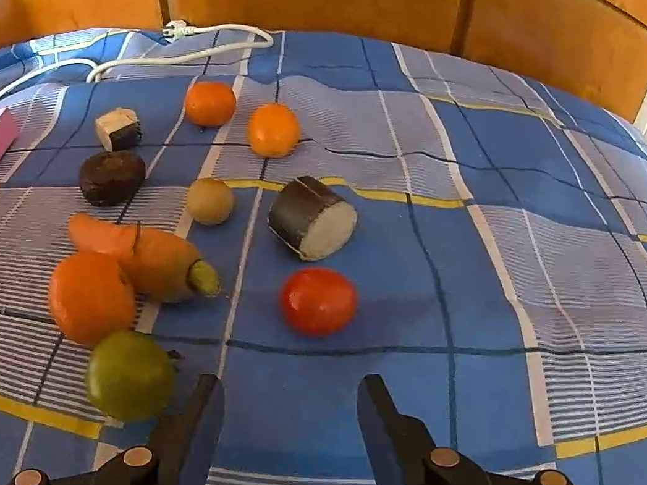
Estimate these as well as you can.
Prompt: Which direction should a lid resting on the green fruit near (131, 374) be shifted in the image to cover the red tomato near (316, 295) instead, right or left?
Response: right

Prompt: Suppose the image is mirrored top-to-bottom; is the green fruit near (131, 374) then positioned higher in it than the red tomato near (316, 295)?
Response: yes

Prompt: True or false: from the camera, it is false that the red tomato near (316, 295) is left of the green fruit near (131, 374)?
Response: true

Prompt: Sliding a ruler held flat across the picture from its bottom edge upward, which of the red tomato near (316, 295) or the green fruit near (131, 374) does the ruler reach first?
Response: the green fruit

